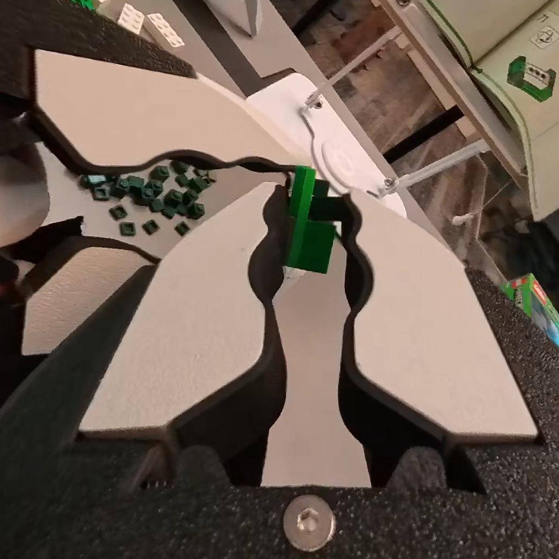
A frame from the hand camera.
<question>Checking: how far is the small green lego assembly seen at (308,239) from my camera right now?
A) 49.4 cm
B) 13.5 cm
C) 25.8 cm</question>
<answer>B) 13.5 cm</answer>
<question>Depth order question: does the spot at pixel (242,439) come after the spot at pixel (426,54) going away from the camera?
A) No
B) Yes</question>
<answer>A) No</answer>
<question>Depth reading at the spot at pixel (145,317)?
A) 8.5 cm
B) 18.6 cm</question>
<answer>A) 8.5 cm</answer>
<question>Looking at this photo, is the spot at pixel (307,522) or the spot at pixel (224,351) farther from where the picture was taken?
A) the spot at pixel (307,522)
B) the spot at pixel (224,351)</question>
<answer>B) the spot at pixel (224,351)</answer>
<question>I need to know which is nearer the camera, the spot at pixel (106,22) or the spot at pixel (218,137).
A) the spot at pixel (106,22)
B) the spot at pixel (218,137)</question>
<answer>A) the spot at pixel (106,22)</answer>
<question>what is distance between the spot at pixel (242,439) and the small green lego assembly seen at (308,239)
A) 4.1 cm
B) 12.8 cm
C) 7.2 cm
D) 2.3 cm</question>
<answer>C) 7.2 cm</answer>
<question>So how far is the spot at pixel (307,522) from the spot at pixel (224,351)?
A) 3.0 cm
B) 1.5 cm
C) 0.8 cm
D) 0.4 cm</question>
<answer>A) 3.0 cm</answer>
